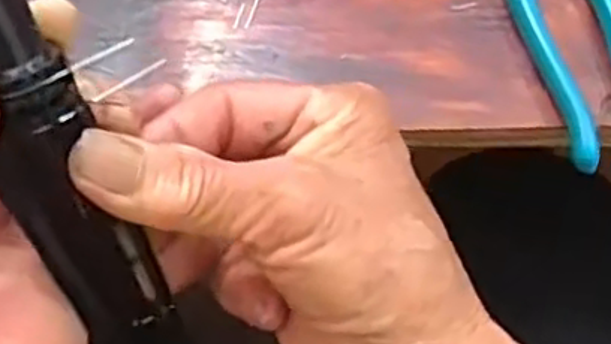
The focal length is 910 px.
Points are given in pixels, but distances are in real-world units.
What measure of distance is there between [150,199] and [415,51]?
15.1cm

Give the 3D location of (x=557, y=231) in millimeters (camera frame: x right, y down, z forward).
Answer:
(165, 39, 580)

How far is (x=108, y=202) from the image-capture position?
0.243 meters

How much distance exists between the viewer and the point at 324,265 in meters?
0.244

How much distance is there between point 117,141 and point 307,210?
51mm

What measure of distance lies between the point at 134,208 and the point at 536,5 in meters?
0.186

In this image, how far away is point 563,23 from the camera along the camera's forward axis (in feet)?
1.157

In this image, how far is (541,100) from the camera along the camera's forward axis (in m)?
0.341

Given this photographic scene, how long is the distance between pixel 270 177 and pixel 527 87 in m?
0.139

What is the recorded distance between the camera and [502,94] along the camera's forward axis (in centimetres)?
34.6

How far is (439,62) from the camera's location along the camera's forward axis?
35.6 centimetres

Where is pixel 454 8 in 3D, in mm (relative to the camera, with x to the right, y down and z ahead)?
(60, -66, 364)

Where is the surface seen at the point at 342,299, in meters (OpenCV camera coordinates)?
(0.010, 0.034, 0.246)

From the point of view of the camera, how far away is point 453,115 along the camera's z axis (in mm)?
346

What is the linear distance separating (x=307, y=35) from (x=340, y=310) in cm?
15.1

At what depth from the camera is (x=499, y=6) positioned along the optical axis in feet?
1.188

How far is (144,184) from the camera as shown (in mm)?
244
